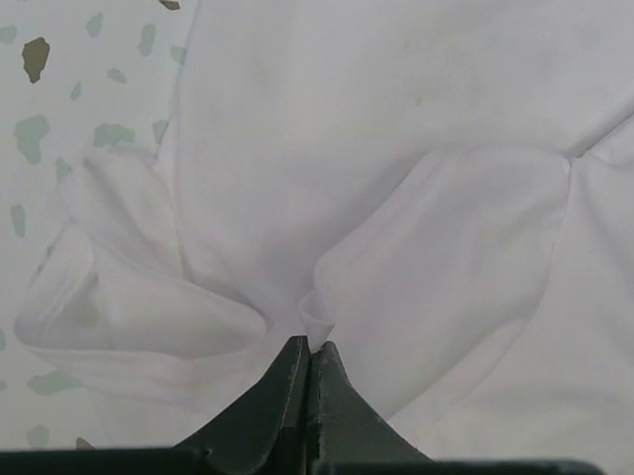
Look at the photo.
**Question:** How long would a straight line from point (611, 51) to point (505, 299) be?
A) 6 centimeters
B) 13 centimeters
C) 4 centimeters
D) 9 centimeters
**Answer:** B

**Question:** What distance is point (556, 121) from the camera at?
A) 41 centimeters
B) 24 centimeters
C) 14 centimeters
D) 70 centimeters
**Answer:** B

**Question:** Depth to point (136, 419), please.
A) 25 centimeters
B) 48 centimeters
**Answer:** A

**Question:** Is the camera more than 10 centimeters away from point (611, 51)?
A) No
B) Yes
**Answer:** B

